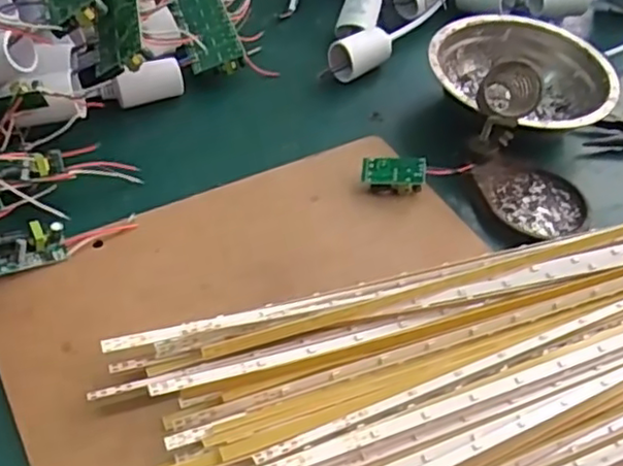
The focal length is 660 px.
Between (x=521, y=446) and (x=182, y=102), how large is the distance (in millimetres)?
307

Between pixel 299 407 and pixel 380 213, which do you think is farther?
pixel 380 213

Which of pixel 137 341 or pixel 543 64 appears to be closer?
pixel 137 341

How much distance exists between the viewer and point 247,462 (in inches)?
10.72

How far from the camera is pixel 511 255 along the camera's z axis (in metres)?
0.36

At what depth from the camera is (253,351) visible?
313 mm

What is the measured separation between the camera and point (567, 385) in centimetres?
30.9

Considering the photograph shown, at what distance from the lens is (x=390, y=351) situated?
32.1 cm

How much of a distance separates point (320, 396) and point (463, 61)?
300 millimetres

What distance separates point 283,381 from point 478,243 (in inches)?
6.06

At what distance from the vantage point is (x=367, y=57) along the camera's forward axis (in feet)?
1.57

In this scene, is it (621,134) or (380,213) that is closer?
(380,213)

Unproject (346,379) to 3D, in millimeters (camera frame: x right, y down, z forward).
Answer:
(16, 69, 310)

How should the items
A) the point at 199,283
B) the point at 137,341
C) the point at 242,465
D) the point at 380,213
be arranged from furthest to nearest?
the point at 380,213 → the point at 199,283 → the point at 137,341 → the point at 242,465

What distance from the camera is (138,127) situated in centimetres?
43.4

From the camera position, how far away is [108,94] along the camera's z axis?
0.44 meters

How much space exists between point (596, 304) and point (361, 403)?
143 mm

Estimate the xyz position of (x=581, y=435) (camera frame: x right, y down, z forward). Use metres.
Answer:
(0.126, 0.095, 0.306)

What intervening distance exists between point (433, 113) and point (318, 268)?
167mm

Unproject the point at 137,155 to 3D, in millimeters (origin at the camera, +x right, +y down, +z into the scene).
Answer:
(-111, -50, 417)

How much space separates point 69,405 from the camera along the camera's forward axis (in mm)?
296

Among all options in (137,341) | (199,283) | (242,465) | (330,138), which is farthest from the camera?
(330,138)

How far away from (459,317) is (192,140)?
21.1 cm
